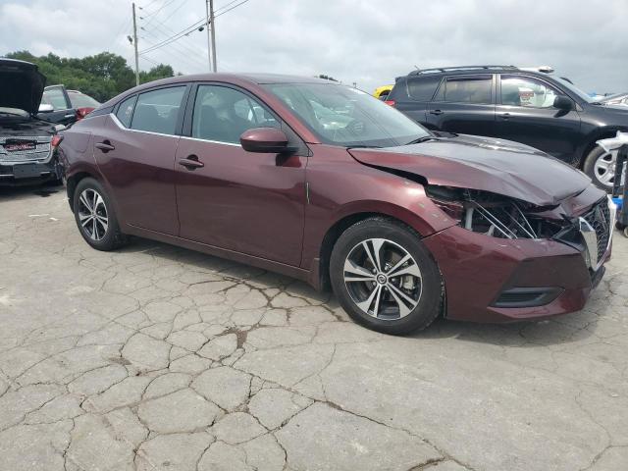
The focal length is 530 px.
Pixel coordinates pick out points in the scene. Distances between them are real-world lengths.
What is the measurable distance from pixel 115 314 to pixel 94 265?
125 cm

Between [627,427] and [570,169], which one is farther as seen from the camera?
[570,169]

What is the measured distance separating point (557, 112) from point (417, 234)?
17.1 ft

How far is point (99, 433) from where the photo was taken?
94.3 inches

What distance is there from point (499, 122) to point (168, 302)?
5.65m

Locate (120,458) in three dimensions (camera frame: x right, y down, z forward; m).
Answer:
(-0.81, 0.94, 2.24)

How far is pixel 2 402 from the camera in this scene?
104 inches

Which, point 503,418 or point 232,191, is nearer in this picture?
point 503,418

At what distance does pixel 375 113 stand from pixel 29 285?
3.09 metres

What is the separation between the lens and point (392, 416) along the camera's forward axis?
8.16ft

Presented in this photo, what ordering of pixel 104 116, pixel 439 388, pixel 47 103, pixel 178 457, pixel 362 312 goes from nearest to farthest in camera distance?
pixel 178 457, pixel 439 388, pixel 362 312, pixel 104 116, pixel 47 103

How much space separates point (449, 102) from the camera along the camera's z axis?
799cm

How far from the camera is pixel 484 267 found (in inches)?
115

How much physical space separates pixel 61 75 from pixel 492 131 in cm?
8277

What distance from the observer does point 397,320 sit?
127 inches

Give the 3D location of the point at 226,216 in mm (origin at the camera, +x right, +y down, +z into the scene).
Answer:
(-645, -141, 3906)

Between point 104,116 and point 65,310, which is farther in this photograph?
point 104,116

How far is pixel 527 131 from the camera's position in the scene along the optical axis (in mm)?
7363

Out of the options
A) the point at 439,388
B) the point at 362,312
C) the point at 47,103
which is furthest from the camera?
the point at 47,103

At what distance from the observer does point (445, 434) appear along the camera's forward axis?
7.73ft

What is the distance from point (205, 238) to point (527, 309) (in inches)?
92.8

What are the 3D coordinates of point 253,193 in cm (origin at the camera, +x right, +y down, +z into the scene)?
(-42, -29, 370)

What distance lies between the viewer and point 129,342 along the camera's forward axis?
3.25m
